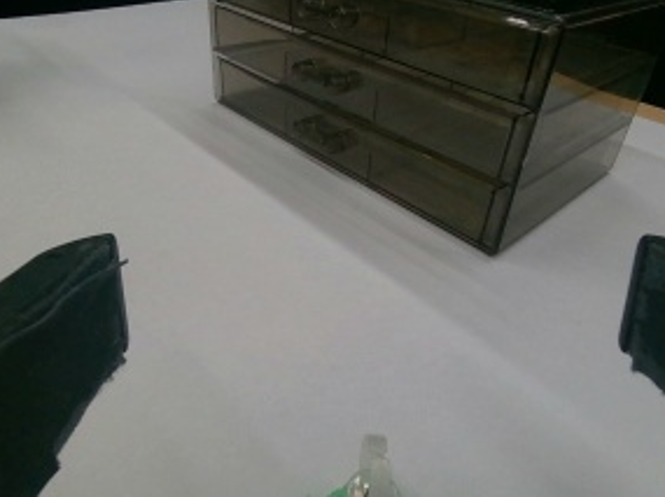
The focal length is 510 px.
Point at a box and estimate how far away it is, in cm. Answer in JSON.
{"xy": [418, 78], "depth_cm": 22.7}
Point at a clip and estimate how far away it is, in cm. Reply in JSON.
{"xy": [365, 474], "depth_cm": 14.1}
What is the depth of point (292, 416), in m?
0.156
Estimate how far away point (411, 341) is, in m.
0.184
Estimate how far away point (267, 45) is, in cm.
30.2
